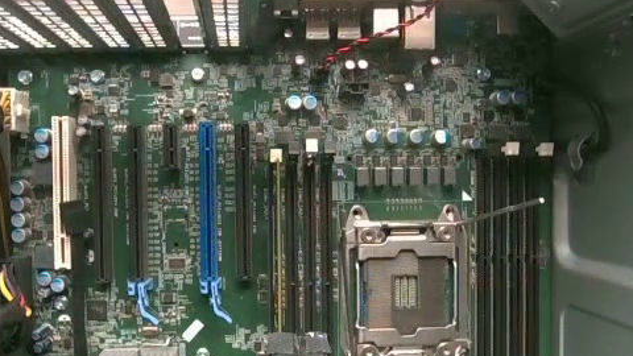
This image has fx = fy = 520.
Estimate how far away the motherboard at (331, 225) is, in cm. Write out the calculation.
Real size ≈ 31.6 cm
Edge pixels: (12, 237), (547, 217)
Apparent size = sqrt((547 - 12)^2 + (237 - 217)^2) = 535 px
Distance = focal length * real size / apparent size = 520 * 31.6 / 535 = 30.7 cm
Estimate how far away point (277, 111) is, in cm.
30.5
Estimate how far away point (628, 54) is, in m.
0.25
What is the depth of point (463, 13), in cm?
29.5
